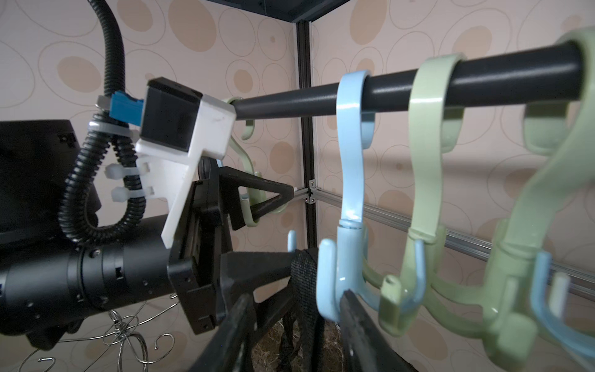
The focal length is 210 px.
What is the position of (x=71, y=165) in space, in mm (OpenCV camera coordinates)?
(-136, -11, 125)

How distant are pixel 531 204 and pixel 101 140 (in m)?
0.213

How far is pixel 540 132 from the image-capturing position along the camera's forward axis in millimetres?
71

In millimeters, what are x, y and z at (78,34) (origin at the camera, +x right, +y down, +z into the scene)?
(-401, -257, 380)

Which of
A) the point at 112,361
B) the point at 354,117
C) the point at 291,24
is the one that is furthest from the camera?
the point at 291,24

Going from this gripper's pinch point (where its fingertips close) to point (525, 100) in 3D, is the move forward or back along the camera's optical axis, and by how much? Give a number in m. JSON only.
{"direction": "back", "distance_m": 0.026}

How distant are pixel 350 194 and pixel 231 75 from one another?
576 millimetres

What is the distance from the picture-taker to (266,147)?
0.672 metres

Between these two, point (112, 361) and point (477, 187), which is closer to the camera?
point (477, 187)

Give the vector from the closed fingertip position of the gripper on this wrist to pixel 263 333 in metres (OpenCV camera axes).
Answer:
(-0.022, 0.038, 0.038)

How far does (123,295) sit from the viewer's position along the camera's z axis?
0.136 metres

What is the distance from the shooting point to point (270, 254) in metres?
0.128

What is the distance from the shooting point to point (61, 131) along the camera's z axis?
121mm

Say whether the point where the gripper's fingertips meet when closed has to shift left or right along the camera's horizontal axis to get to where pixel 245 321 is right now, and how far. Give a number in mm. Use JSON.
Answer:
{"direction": "left", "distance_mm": 21}

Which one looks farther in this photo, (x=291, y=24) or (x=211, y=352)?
(x=291, y=24)

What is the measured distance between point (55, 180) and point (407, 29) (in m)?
0.589

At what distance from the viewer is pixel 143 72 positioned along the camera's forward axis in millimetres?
446

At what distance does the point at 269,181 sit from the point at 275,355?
671 mm

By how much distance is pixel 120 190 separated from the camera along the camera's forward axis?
4.94 inches

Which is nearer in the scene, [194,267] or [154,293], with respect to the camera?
[194,267]

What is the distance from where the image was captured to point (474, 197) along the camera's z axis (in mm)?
419

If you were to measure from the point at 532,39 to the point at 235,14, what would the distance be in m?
0.605

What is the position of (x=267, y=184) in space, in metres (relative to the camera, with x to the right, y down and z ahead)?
(-0.030, 0.000, 0.218)

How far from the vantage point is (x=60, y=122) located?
12.2 cm

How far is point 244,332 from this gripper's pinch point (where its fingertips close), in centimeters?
2.5

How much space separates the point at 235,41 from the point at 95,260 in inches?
22.98

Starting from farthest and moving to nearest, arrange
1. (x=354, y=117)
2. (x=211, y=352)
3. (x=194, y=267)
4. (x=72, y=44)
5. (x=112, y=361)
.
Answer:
1. (x=112, y=361)
2. (x=72, y=44)
3. (x=194, y=267)
4. (x=354, y=117)
5. (x=211, y=352)
